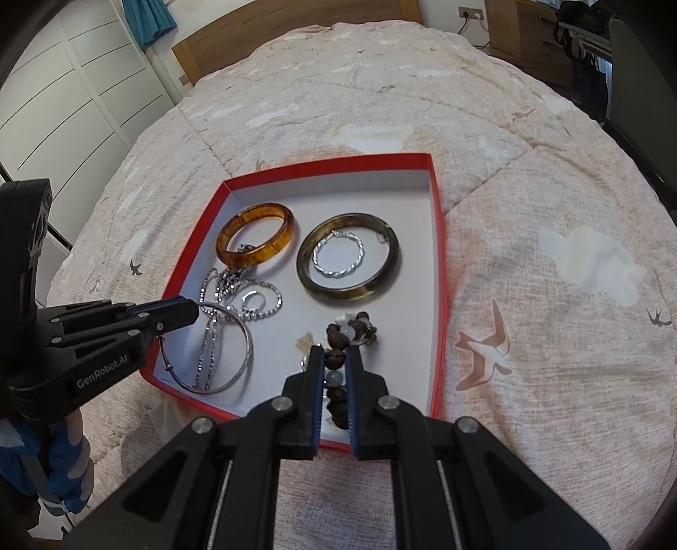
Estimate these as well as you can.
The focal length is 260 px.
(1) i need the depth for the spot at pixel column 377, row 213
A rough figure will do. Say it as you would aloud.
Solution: twenty centimetres
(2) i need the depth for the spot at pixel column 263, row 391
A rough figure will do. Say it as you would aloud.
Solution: sixteen centimetres
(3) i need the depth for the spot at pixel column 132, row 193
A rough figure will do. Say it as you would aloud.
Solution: forty-five centimetres
